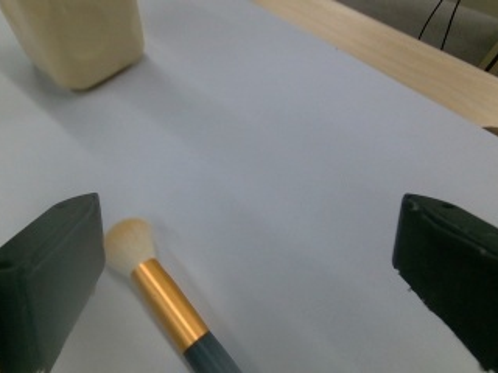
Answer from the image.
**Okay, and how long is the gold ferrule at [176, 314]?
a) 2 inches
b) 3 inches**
a)

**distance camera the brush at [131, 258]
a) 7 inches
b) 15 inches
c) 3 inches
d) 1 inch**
a)

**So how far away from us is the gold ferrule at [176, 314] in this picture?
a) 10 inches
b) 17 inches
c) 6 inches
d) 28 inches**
c)

